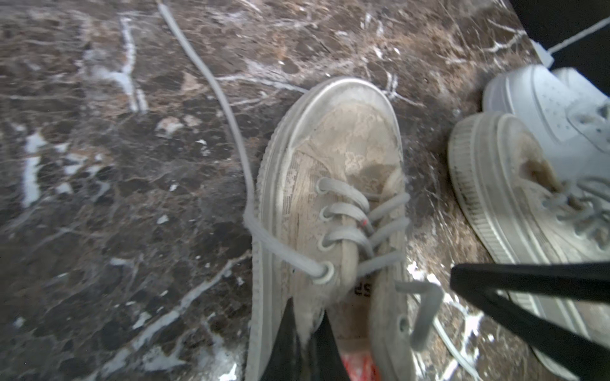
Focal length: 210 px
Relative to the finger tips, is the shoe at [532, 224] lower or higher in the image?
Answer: Higher.
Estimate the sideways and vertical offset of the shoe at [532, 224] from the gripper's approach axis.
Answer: Right: 19.9 centimetres; down: 2.3 centimetres.
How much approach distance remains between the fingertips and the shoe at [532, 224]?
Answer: 8.6 centimetres.
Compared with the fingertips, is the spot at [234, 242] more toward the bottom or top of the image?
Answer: Top.
